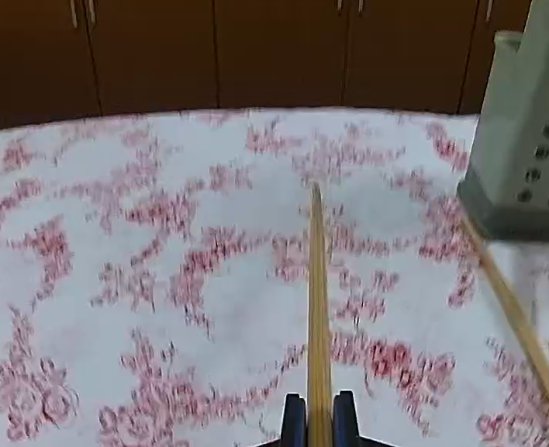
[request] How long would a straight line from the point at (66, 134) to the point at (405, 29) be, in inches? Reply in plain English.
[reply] The distance from the point at (66, 134) to the point at (405, 29) is 47 inches.
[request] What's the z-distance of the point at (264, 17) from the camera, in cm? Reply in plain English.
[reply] The point at (264, 17) is at a depth of 127 centimetres.
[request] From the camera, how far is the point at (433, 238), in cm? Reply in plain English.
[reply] The z-distance from the camera to the point at (433, 238) is 25 centimetres.
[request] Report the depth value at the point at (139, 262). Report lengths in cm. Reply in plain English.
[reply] The point at (139, 262) appears at a camera distance of 24 centimetres.
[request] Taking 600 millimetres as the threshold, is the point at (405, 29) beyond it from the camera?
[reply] yes
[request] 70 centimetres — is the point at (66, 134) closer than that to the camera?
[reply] yes
